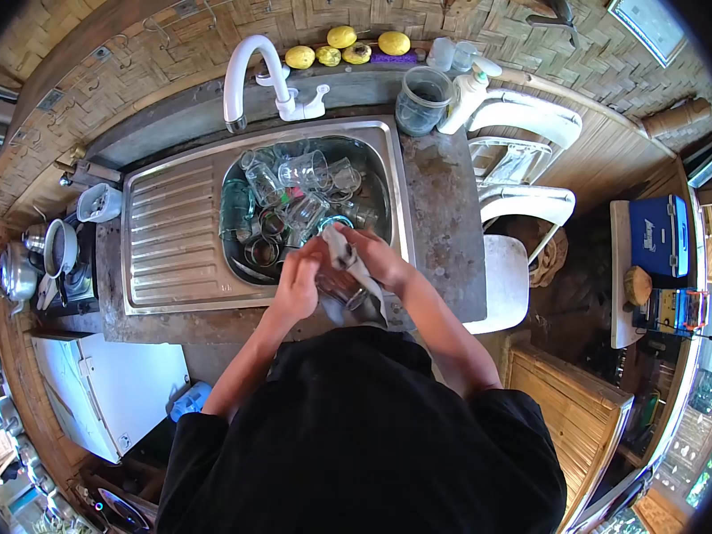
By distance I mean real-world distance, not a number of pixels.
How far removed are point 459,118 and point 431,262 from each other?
0.31 meters

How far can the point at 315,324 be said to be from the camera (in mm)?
548

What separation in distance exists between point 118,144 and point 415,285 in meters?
0.73

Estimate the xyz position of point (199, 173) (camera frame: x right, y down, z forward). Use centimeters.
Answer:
(-36.7, -22.7, 54.4)

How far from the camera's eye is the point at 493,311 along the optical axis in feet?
3.24

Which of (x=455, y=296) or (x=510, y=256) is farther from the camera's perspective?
(x=510, y=256)

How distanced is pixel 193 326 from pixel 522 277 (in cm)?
114.8

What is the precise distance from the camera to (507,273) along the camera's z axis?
0.98 meters

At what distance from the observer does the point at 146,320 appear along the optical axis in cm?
54.4

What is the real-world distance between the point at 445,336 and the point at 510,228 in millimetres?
1074

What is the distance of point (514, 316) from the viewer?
0.97m

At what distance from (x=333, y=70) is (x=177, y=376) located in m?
1.59

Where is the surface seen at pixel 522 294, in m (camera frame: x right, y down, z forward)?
(0.687, 0.106, 0.971)

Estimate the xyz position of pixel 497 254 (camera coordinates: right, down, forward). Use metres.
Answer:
(0.572, -0.056, 1.005)

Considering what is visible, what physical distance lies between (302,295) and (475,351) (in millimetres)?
259

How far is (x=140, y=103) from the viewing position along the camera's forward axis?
39.9 centimetres

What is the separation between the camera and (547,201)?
2.436 ft

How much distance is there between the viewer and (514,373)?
48.26 inches

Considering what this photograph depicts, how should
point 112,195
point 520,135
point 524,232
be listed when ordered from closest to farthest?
point 112,195
point 520,135
point 524,232

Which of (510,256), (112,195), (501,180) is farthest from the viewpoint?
(510,256)

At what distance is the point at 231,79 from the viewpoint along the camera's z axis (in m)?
0.22

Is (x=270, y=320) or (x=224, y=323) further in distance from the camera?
(x=224, y=323)
